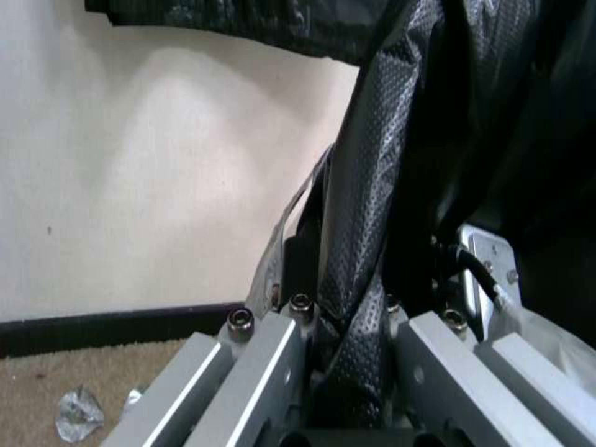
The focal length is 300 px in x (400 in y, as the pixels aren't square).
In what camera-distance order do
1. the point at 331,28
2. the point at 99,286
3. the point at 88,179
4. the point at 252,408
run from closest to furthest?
the point at 252,408, the point at 331,28, the point at 88,179, the point at 99,286

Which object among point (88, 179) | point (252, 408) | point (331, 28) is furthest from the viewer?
point (88, 179)

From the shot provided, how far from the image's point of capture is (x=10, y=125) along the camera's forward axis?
319mm

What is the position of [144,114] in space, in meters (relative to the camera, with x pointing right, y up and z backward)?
(-0.182, 0.099, -0.355)

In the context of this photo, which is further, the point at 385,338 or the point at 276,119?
the point at 276,119

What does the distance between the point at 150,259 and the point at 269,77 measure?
0.856ft

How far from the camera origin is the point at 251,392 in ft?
0.231

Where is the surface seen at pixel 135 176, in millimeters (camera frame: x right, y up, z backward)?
(-208, 47, -384)

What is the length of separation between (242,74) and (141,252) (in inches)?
9.42

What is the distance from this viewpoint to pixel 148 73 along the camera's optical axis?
1.105 feet

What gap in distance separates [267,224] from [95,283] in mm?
256

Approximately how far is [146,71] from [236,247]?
225 millimetres

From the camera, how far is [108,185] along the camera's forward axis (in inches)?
14.89

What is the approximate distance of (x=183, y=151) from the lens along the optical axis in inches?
15.32

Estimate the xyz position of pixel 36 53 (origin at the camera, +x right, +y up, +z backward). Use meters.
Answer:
(-0.262, 0.130, -0.299)

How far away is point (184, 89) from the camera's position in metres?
0.356

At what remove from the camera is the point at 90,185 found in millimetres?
372

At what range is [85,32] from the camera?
0.996 feet

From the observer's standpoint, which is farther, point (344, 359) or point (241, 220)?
point (241, 220)

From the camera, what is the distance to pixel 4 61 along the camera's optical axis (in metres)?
0.295

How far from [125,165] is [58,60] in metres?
0.103

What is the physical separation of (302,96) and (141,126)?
0.660 ft

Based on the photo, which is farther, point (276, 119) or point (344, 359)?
point (276, 119)
